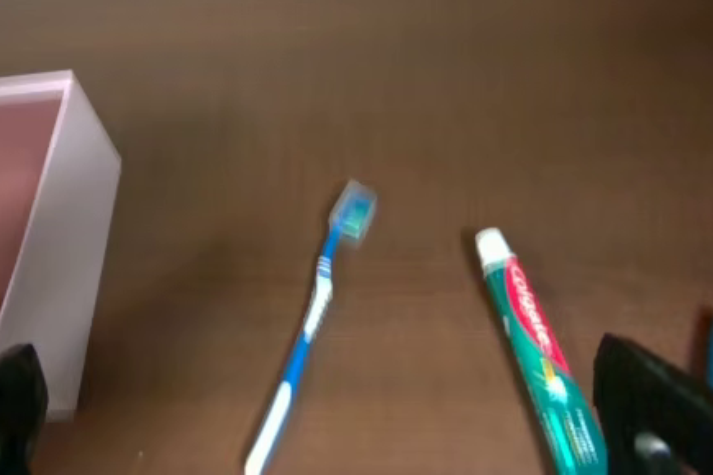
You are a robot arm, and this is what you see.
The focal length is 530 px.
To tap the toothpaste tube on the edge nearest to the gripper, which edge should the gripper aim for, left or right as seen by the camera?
left

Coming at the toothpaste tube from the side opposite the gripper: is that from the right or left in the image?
right

